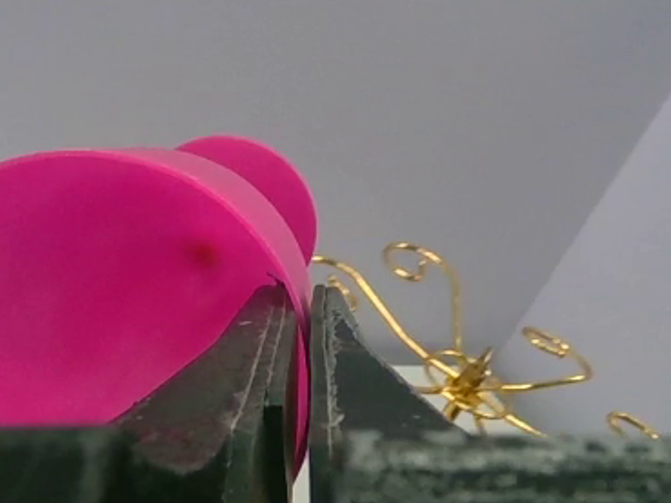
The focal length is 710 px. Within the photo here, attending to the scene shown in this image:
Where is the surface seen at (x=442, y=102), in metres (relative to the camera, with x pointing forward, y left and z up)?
(0.803, -0.122, 0.170)

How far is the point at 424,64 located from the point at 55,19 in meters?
0.38

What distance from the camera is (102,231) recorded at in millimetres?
142

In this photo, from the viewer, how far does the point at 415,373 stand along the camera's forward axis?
1035mm

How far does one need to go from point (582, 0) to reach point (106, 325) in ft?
2.58

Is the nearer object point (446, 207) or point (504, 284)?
point (446, 207)

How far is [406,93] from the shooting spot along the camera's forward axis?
2.541ft

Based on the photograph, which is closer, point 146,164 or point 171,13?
point 146,164

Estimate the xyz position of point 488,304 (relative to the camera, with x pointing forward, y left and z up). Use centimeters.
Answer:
(107.2, -22.9, -7.8)

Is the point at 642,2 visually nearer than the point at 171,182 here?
No

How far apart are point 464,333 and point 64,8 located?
0.74 metres

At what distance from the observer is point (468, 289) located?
1031 mm

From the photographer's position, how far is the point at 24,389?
0.477 ft

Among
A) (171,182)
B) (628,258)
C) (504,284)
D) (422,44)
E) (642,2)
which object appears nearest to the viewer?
(171,182)

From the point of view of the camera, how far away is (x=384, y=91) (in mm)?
761

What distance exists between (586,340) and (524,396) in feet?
0.46

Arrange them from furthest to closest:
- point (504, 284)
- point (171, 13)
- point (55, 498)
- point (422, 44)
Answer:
point (504, 284)
point (422, 44)
point (171, 13)
point (55, 498)

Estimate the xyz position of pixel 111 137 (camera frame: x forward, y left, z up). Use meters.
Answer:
(0.666, 0.211, 0.108)

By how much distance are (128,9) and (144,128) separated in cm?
11.7

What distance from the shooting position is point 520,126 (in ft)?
2.87

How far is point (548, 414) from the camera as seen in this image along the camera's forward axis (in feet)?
3.49

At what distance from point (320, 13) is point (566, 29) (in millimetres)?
316

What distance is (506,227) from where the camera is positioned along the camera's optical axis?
98.3 cm
